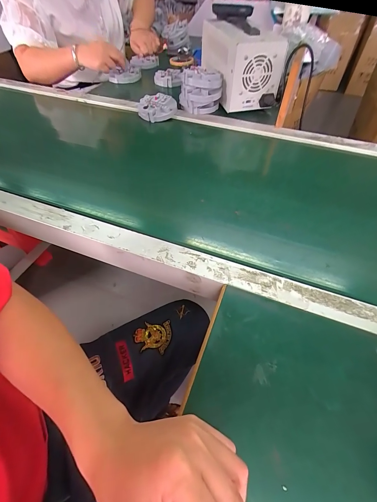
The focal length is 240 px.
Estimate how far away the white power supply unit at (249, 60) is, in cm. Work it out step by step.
Endpoints: (227, 21), (227, 113)
Physical size ≈ 25.1 cm
Apparent size = 113 - 21 = 92 px
Distance = focal length × physical size / apparent size = 240 × 25.1 / 92 = 65.5 cm
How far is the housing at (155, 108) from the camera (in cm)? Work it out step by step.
Endpoints: (137, 107), (177, 108)
Physical size ≈ 10.9 cm
Apparent size = √((177 - 137)² + (108 - 107)²) = 40 px
Distance = focal length × physical size / apparent size = 240 × 10.9 / 40 = 65.4 cm
